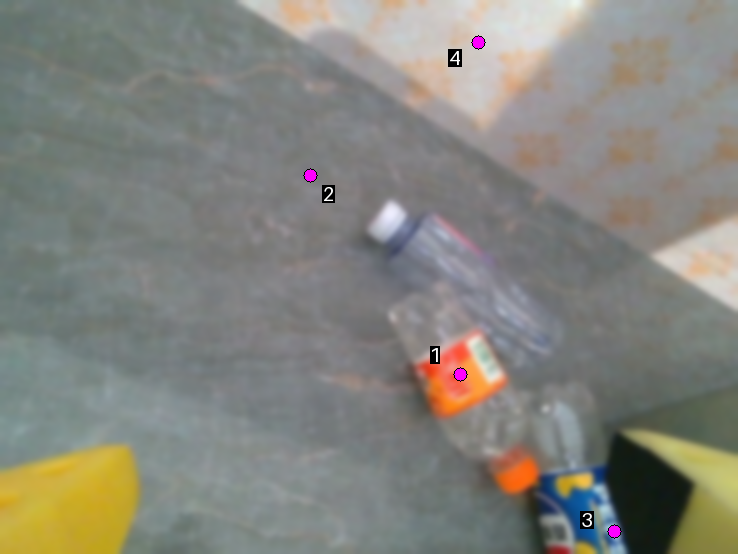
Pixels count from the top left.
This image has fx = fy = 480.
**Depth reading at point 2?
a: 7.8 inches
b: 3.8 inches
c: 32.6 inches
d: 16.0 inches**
d

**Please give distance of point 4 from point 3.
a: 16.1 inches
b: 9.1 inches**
a

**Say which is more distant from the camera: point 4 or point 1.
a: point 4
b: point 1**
a

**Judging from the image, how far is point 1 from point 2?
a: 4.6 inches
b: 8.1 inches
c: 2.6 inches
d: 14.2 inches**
b

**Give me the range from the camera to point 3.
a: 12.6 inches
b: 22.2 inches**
a

